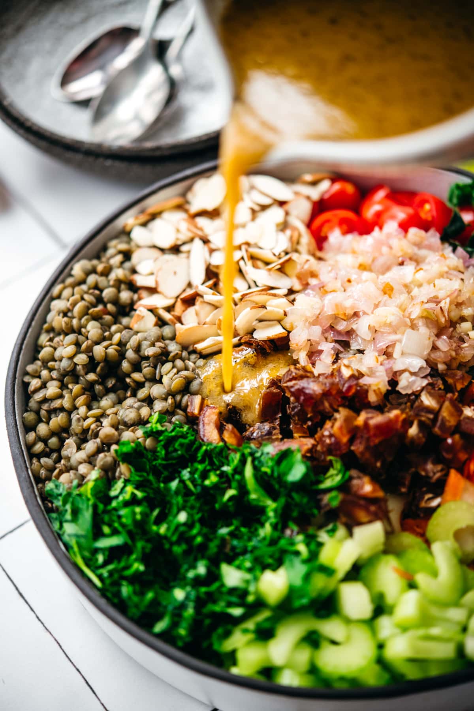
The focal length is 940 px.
Taking its longest dimension, the toasted almond slice at x=197, y=262 measures about twenty-four millimetres.
A gripper closing on the pile of green lentil at x=99, y=373 needs an opening of about seventy-five millimetres.
The pile of green lentil at x=99, y=373 and the toasted almond slice at x=197, y=262 are seventy-six millimetres apart.
